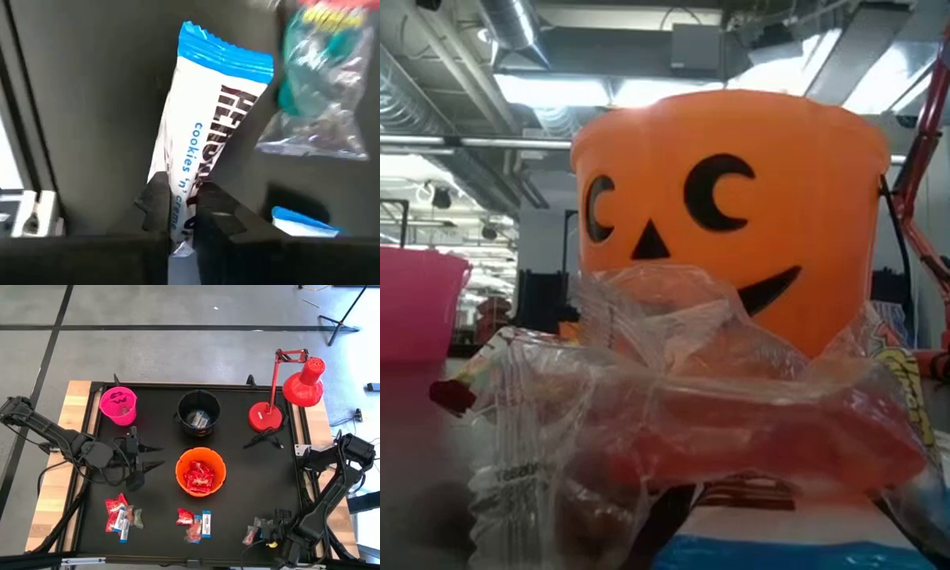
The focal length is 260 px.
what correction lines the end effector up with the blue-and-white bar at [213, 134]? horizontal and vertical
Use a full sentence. To line the gripper up with the blue-and-white bar at [213, 134], it should move 0.2 inches to the right and 1.3 inches up.
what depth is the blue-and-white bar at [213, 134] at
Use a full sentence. Measured from the camera, the blue-and-white bar at [213, 134] is 2.8 inches away.
